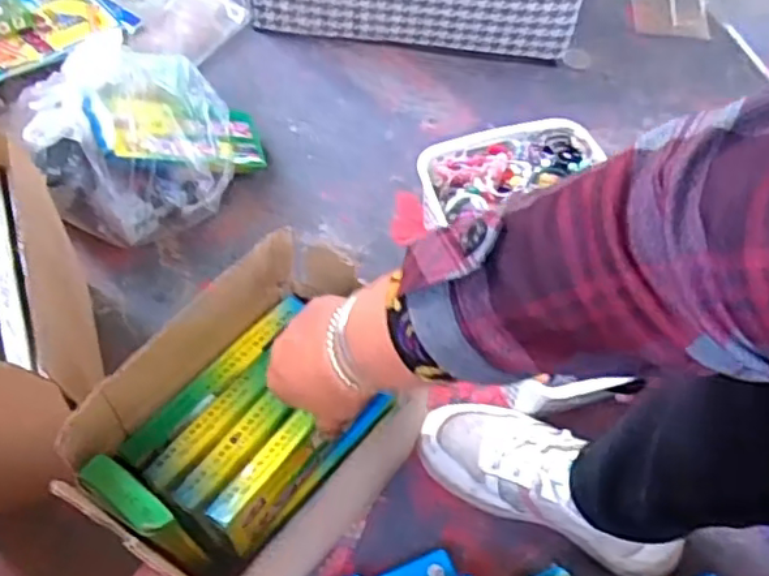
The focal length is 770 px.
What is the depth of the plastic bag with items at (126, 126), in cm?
80.1
